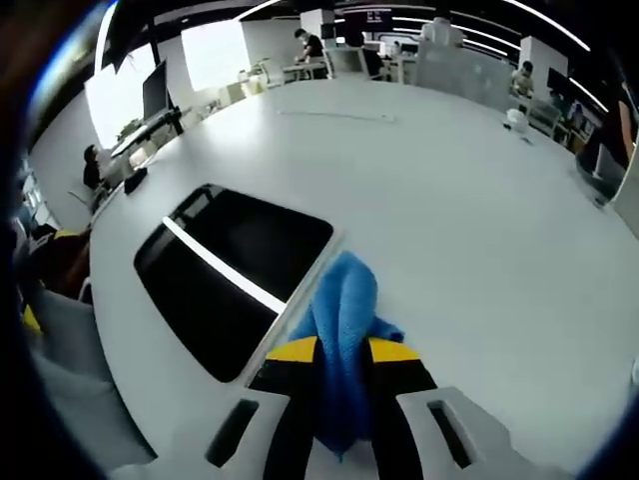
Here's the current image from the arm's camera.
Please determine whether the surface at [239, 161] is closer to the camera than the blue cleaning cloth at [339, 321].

no

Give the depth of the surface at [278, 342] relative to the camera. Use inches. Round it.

5 inches

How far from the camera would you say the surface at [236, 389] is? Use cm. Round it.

10 centimeters

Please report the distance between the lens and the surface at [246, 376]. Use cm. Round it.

11 centimeters

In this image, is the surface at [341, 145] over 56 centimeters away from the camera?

no

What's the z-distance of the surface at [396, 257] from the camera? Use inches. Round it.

6 inches

